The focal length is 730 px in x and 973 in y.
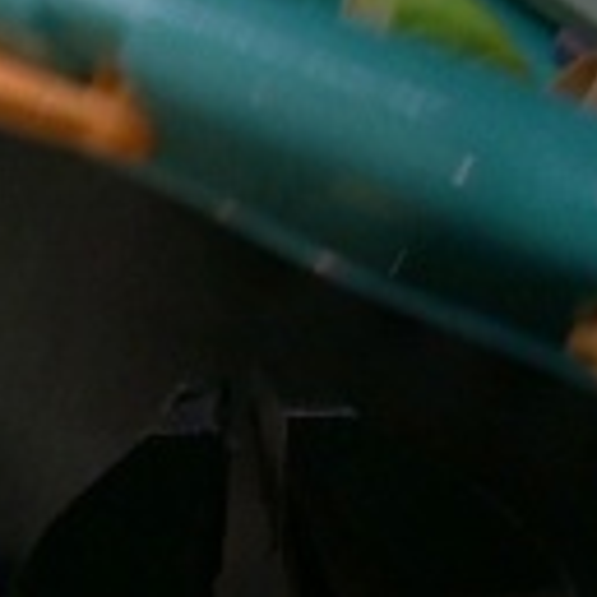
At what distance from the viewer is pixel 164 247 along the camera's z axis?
19.0cm

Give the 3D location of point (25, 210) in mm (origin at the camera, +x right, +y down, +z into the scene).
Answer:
(-76, -18, 195)

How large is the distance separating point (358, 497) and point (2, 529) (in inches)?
4.85

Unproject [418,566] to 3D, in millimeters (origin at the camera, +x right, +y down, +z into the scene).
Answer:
(13, 21, 79)

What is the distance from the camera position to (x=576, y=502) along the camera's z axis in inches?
6.70

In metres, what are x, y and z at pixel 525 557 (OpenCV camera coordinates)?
(0.024, 0.021, 0.080)

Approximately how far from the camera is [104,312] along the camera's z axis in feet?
0.618

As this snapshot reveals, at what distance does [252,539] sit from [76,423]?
5.1 cm

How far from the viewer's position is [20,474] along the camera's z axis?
18.2cm

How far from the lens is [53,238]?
19.3 cm

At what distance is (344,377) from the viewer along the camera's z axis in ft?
0.589

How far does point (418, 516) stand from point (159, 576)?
3.1 cm

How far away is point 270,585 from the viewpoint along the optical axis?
0.170 meters

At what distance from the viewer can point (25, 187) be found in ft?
0.645

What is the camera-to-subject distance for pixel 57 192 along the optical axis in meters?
0.195
